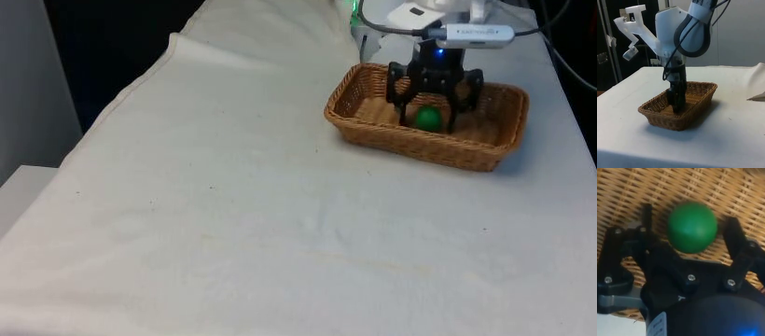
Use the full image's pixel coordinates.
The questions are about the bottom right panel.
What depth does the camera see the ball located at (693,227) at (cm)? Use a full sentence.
Measured from the camera, the ball located at (693,227) is 22.5 centimeters away.
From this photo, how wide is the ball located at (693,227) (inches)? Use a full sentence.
To fit around the ball located at (693,227), the fingers should spread 1.7 inches.
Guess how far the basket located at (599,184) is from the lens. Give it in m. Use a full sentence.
From where the picture was taken, the basket located at (599,184) is about 0.233 meters away.
